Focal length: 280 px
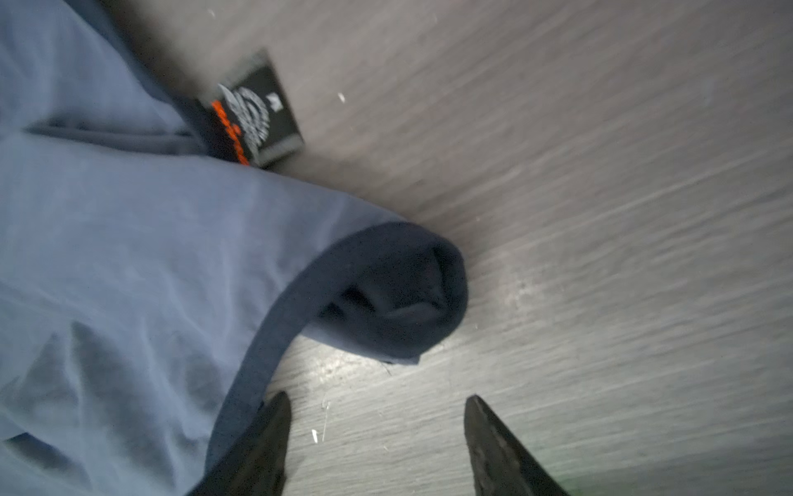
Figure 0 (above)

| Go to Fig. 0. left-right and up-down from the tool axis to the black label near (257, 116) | Left 5.5 cm; up 8.1 cm. |
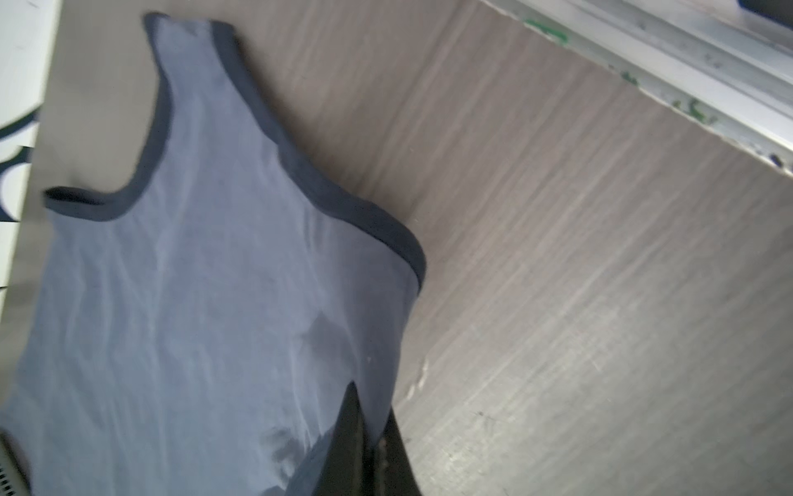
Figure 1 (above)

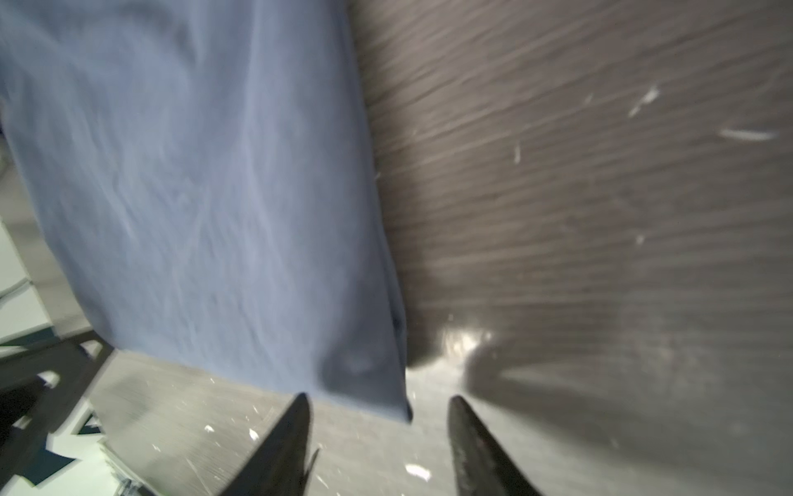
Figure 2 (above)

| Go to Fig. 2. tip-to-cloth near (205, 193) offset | Left 7.0 cm; up 5.6 cm; forward 4.9 cm. |
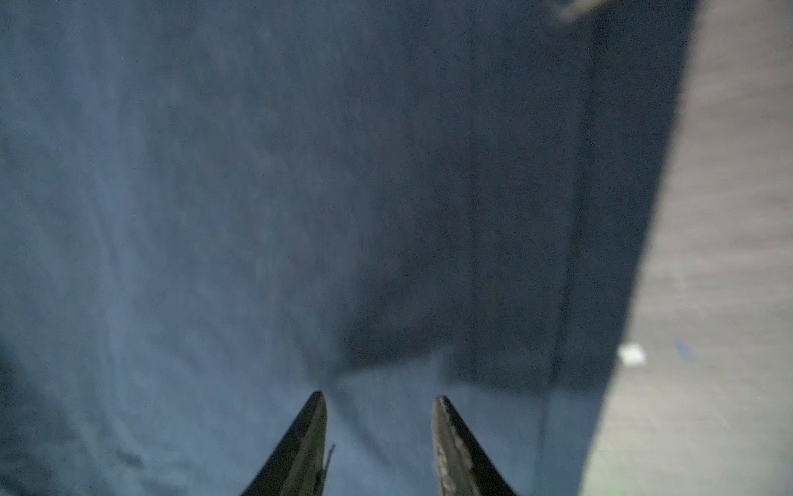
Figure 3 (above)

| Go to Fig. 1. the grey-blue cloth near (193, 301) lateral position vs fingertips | Left 15.2 cm. |
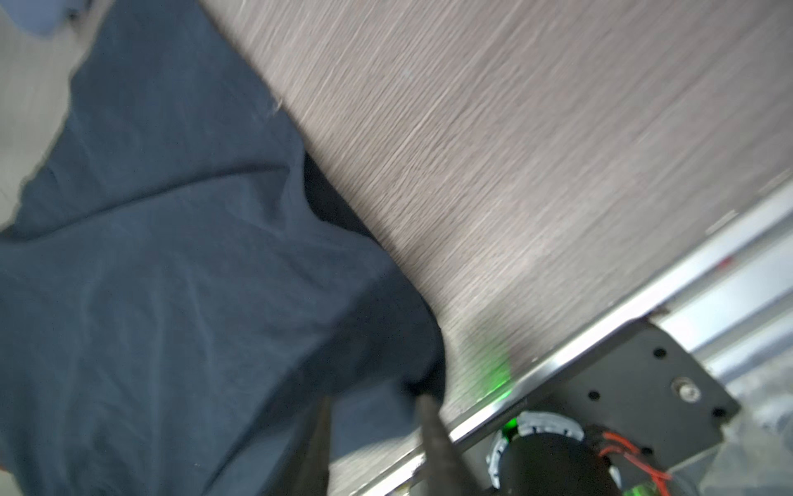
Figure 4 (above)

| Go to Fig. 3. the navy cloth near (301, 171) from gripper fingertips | 7.7 cm. |
